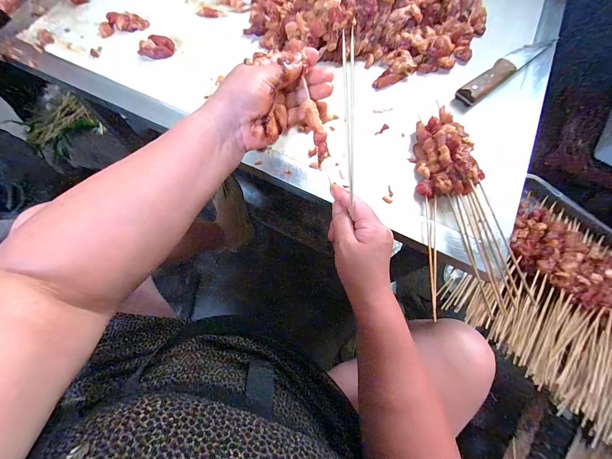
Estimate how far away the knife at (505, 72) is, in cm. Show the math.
Edge pixels: (465, 105), (555, 39)
Actual span across the view ≈ 18.4 cm
Span in pixels = √((555 - 465)² + (105 - 39)²) = 112 px
Focal length ≈ 260 px
Depth = focal length · actual span / span in pixels = 260 · 18.4 / 112 = 42.7 cm
